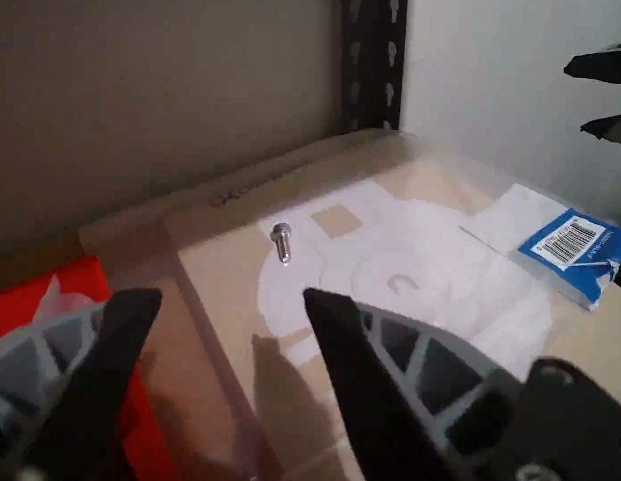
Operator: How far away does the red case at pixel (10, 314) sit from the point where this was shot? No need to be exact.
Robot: ~0.17m
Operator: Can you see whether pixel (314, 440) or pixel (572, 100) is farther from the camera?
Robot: Pixel (572, 100)
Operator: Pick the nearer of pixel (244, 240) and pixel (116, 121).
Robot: Pixel (244, 240)
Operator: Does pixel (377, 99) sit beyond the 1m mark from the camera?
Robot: No
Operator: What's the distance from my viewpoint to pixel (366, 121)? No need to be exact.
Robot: ~0.41m
